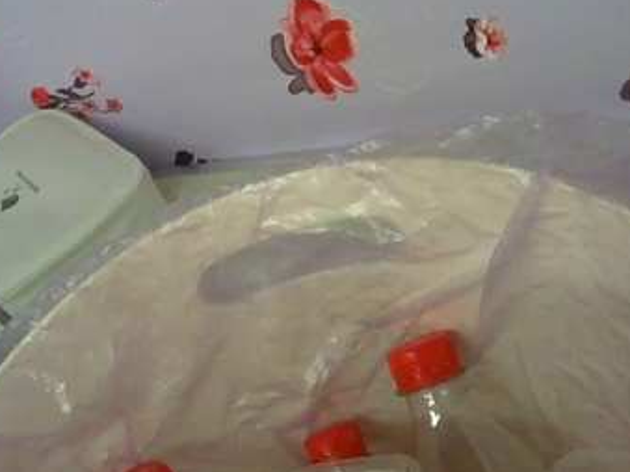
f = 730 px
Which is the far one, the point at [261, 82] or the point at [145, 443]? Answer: point at [261, 82]
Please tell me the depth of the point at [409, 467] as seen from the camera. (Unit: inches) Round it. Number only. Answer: 11
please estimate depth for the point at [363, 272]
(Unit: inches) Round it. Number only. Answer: 12
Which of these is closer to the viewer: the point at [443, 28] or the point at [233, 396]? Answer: point at [233, 396]
